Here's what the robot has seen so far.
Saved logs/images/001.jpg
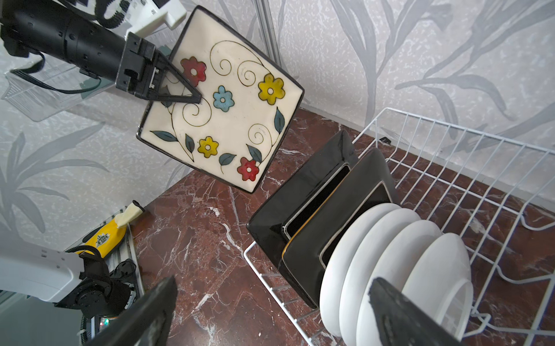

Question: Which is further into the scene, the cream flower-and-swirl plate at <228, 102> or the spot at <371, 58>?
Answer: The spot at <371, 58>

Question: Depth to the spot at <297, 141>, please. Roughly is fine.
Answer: Approx. 25 inches

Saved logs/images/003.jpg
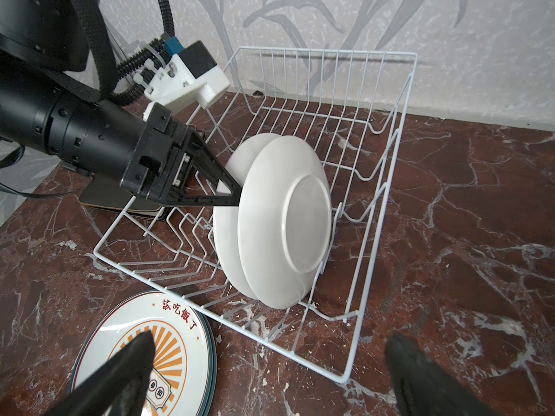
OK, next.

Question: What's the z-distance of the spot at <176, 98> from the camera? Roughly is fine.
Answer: Approx. 8 inches

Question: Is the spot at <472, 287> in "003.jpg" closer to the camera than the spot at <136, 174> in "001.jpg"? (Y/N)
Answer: Y

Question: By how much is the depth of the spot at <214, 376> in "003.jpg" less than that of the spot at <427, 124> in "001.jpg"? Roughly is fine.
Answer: 7 inches

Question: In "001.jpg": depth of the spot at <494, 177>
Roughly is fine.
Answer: Approx. 16 inches

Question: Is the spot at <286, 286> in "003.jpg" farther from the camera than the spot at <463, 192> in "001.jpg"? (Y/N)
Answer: N

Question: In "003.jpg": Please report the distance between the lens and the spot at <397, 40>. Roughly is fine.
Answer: Approx. 17 inches

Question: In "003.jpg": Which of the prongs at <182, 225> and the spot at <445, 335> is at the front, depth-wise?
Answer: The spot at <445, 335>

